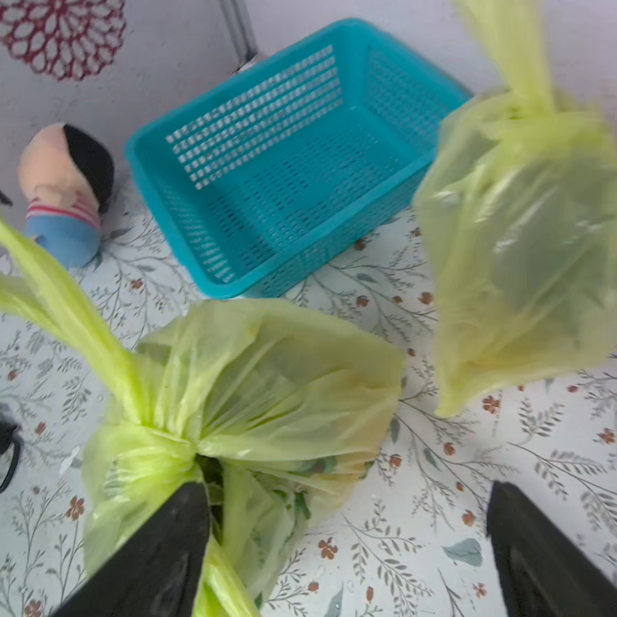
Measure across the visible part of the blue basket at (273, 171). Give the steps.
Real span ~ 36.5 cm
Opposite edges: (166, 237), (447, 77)
Apparent span = sqrt((447 - 166)**2 + (237 - 77)**2) = 323 px
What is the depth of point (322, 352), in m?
0.245
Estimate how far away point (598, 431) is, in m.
0.361
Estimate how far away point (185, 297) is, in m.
0.467
